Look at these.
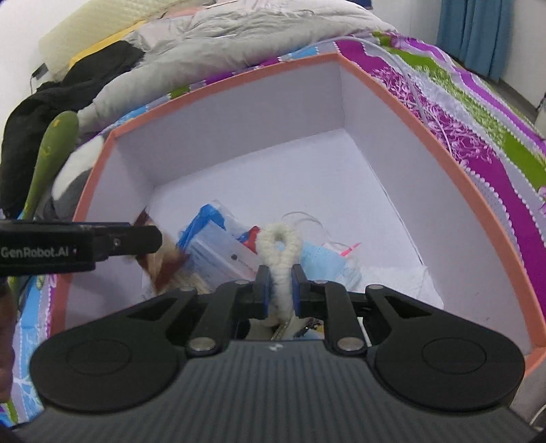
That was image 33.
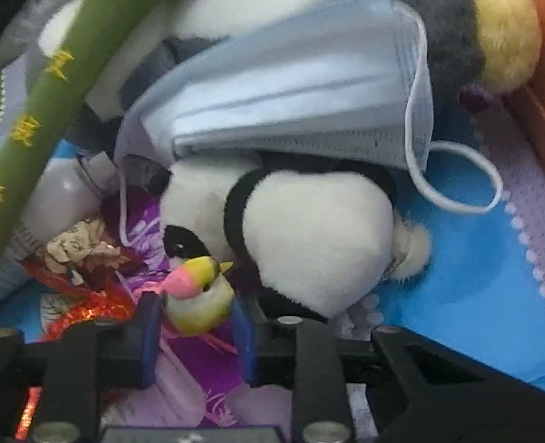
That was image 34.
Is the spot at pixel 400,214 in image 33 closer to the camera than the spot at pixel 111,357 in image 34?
no
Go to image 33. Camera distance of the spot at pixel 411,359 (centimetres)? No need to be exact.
5cm
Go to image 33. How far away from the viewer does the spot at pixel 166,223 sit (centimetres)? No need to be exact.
31cm
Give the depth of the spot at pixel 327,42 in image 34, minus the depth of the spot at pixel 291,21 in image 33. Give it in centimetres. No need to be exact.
-39cm
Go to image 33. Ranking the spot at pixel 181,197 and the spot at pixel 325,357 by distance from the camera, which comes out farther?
the spot at pixel 181,197
